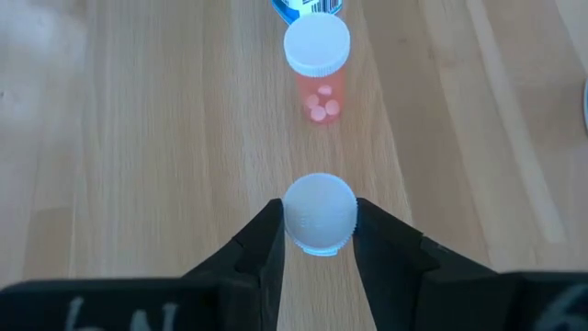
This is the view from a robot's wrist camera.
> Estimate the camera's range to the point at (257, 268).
60 millimetres from the camera.
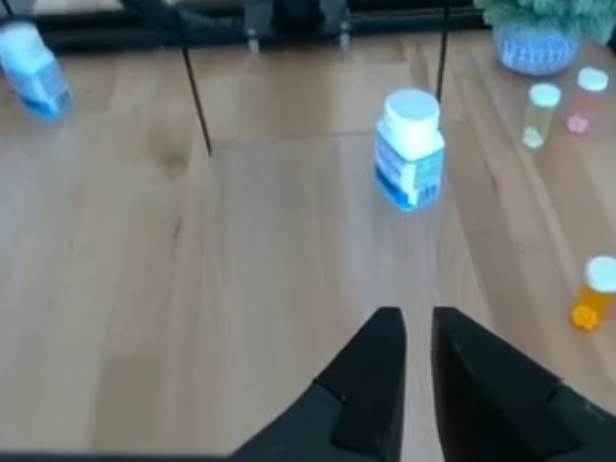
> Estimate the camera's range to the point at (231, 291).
429 millimetres from the camera.
